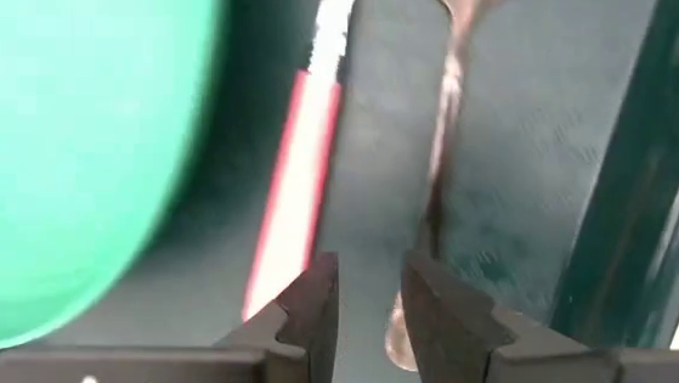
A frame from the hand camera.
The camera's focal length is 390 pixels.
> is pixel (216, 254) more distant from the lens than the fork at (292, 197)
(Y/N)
Y.
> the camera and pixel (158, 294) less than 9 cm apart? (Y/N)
N.
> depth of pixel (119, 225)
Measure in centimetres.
Close to 14.4 cm.
